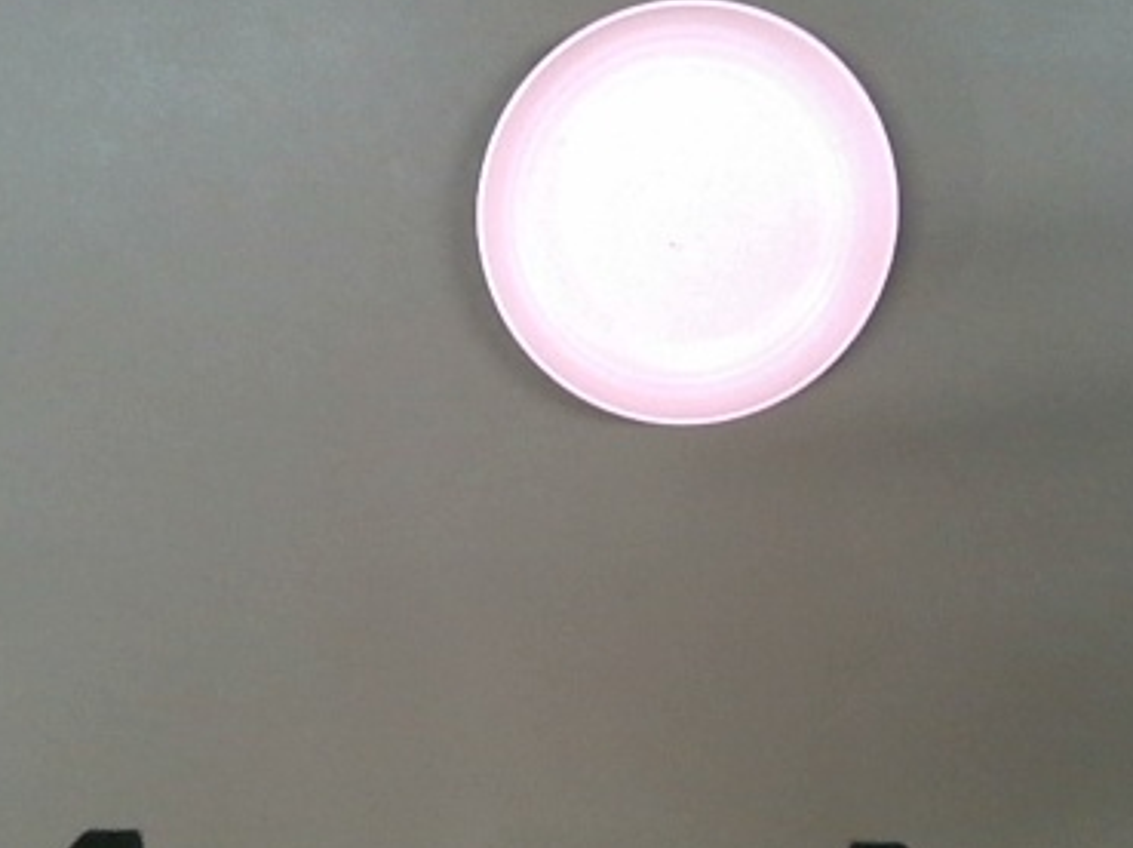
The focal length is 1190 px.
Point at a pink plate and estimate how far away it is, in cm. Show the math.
Location: (689, 179)
Opposite edges: (689, 1), (689, 422)
Span in the image = 422 - 1 = 421 px
Real span ~ 19.7 cm
Depth = focal length * real span / span in the image = 1190 * 19.7 / 421 = 55.7 cm
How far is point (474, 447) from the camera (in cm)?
62.3
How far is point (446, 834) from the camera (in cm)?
68.6
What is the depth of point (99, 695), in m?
0.67
